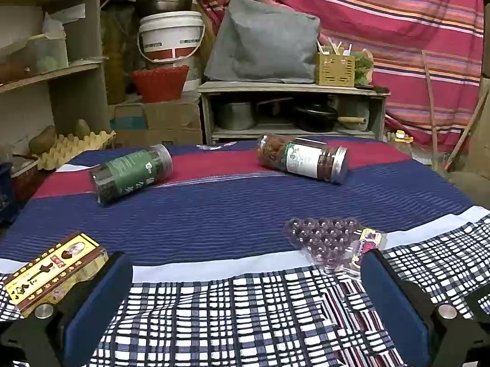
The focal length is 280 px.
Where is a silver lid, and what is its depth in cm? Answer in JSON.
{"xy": [338, 174], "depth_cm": 39.2}
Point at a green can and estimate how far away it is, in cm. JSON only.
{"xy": [128, 174], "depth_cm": 38.2}
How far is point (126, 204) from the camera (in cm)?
38.0
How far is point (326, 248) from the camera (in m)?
0.27
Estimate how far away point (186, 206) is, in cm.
37.1
